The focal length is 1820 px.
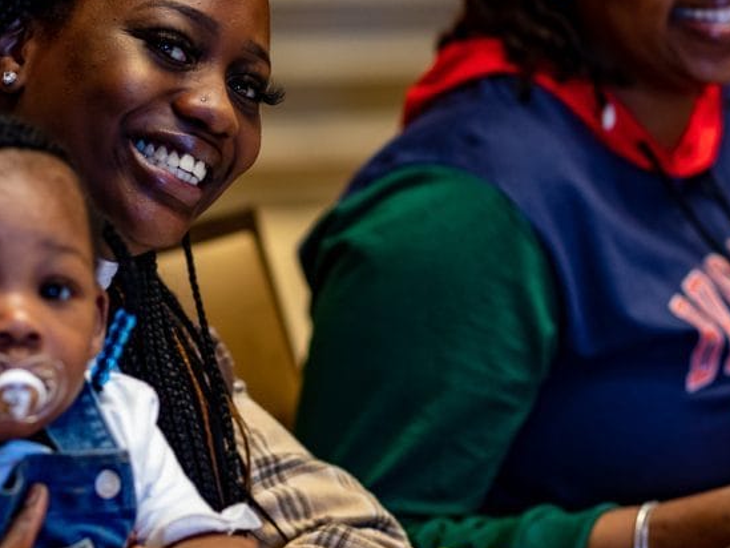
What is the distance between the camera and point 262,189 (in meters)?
5.83

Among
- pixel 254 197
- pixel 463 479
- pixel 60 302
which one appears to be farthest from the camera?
pixel 254 197

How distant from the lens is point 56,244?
1161 mm

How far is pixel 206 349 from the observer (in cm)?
157

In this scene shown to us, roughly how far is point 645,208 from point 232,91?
70cm

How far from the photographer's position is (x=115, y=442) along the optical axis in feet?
4.10

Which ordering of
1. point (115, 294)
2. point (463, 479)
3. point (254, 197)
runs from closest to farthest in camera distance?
point (115, 294) → point (463, 479) → point (254, 197)

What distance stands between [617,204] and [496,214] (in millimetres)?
172

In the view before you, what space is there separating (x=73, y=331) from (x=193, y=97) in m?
0.31

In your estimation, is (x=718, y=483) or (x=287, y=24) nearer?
(x=718, y=483)

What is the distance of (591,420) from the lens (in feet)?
6.38

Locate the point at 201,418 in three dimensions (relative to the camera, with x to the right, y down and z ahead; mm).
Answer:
(-134, 118, 1504)

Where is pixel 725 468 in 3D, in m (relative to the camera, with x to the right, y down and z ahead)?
(0.39, 0.21, 2.01)

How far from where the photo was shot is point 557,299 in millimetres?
1928

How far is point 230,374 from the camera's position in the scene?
167cm

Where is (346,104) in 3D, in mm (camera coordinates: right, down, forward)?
(-63, -576, 6177)

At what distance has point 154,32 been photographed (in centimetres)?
142

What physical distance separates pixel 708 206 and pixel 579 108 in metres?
0.20

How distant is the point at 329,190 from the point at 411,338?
411cm

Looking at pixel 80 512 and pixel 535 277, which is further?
pixel 535 277

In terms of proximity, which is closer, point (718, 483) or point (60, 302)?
point (60, 302)

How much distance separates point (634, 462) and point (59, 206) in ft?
3.13

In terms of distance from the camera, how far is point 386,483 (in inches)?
73.6
